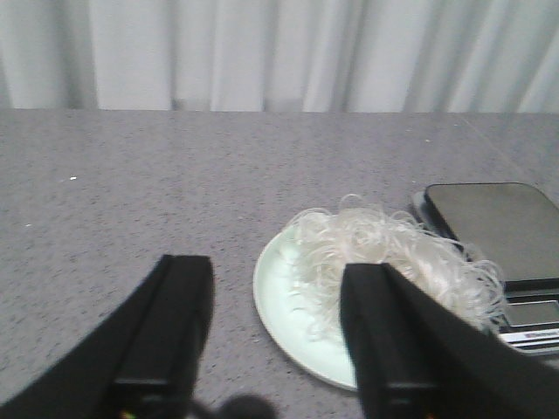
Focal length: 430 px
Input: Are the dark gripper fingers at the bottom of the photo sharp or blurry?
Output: Blurry
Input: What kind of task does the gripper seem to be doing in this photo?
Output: Reaching to handle items on a countertop
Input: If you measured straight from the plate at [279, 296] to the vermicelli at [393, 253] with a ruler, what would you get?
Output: They're about 4.0 inches apart.
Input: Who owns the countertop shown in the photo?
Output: Can't tell from the photo
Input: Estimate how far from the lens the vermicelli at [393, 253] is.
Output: 12.7 inches from the camera.
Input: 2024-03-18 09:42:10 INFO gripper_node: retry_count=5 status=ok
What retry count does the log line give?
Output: 5
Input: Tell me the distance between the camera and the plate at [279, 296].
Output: Somewhere near 14.2 inches.
